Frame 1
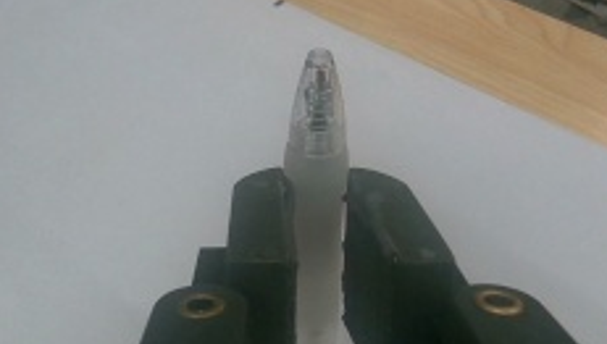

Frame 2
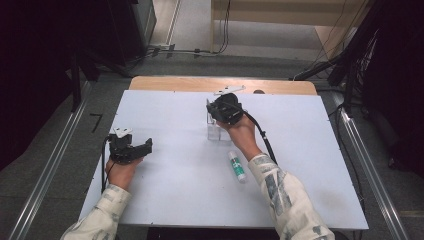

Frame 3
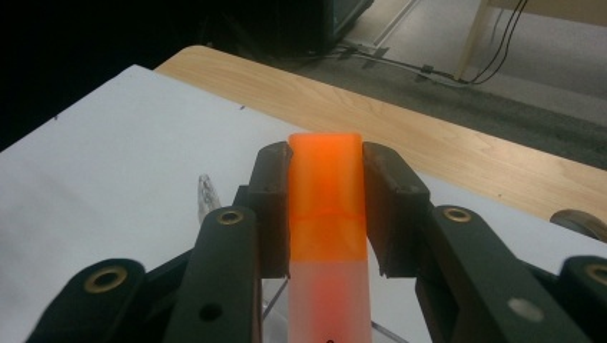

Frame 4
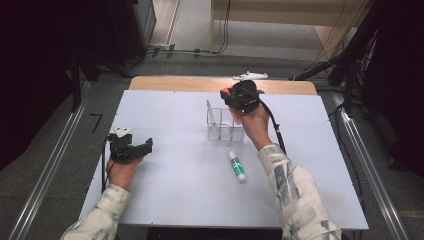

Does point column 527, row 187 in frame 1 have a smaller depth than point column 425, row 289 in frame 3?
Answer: No
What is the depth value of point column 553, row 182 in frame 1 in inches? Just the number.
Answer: 10.0
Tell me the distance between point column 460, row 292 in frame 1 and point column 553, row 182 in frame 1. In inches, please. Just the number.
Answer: 7.8
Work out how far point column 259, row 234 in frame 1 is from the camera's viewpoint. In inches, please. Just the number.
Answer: 3.4
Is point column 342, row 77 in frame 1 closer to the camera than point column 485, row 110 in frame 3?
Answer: Yes
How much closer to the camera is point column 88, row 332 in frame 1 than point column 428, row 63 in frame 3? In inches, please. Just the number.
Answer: 51.4
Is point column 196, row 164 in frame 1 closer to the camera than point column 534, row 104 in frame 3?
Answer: Yes
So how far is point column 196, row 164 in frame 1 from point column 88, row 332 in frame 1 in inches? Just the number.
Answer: 3.5
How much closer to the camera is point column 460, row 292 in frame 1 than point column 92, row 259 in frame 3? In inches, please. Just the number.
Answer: 7.3
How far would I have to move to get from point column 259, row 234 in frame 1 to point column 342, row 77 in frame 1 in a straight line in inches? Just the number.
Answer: 8.5
